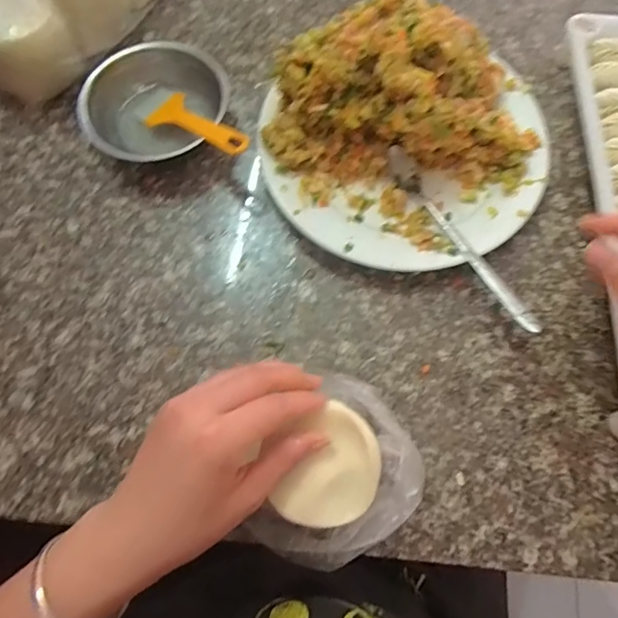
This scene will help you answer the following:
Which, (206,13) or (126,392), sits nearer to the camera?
(126,392)

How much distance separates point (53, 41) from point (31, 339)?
0.255 m

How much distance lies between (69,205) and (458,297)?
0.342m

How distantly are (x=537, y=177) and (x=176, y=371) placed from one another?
0.334 m

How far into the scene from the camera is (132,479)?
28.0 cm

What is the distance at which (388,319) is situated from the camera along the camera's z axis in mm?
389

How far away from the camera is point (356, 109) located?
0.367 meters

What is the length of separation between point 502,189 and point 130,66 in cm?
33.9

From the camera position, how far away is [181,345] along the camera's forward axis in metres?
0.393

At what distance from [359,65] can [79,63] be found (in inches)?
10.68

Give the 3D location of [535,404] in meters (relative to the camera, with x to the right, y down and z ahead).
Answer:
(0.172, 0.072, 0.364)

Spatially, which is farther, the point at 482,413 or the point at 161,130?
the point at 161,130

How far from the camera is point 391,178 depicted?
0.407 m

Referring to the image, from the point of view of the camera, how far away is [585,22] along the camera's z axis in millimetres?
407

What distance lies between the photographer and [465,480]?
0.352 m

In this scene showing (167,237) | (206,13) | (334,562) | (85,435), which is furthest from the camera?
(206,13)

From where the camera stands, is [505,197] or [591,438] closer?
[591,438]

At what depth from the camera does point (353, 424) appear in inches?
12.20

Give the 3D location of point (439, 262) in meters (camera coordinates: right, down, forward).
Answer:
(0.105, -0.037, 0.378)

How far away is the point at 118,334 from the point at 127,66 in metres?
0.231

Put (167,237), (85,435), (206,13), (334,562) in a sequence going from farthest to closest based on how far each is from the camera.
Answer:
1. (206,13)
2. (167,237)
3. (85,435)
4. (334,562)

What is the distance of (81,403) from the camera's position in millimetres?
386

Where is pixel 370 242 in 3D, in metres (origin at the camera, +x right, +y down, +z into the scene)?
(0.050, -0.054, 0.385)
